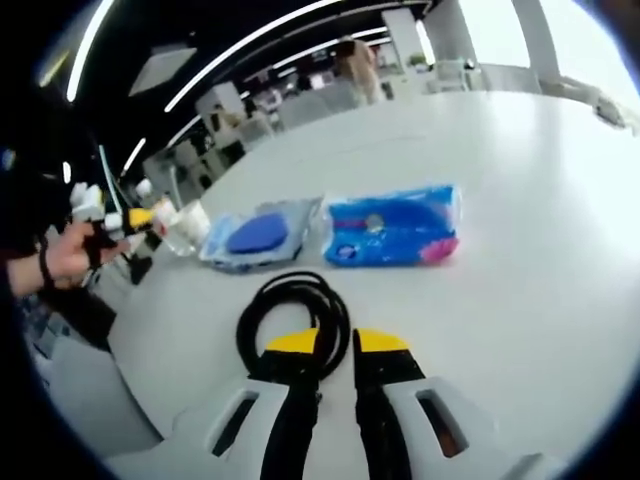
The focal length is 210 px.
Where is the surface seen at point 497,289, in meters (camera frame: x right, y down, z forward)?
(0.128, 0.041, 0.120)

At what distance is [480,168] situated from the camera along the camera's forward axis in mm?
228

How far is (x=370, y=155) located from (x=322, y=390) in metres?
0.367

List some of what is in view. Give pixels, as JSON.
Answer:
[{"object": "coiled black cable", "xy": [293, 320]}]

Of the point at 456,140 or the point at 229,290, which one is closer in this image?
the point at 229,290

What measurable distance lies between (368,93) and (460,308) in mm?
2728

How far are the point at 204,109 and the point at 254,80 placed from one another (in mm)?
1090

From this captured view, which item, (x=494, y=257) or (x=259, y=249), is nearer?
(x=494, y=257)

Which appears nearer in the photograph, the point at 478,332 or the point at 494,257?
the point at 478,332

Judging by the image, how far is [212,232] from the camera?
319mm

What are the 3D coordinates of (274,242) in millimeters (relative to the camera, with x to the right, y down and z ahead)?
(-66, 9, 255)

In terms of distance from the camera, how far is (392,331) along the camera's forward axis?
0.136 m

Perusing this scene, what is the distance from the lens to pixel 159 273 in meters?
0.361

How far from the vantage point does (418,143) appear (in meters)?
0.346

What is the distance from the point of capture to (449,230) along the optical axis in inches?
6.59

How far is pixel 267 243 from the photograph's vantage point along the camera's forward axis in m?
0.258

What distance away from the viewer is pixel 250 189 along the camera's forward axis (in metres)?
0.481

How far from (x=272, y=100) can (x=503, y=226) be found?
375.5 centimetres
